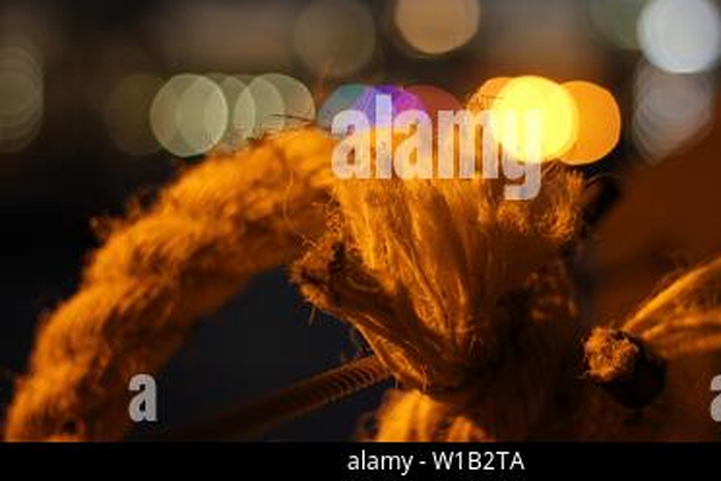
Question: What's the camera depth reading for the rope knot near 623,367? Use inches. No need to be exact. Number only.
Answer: 31

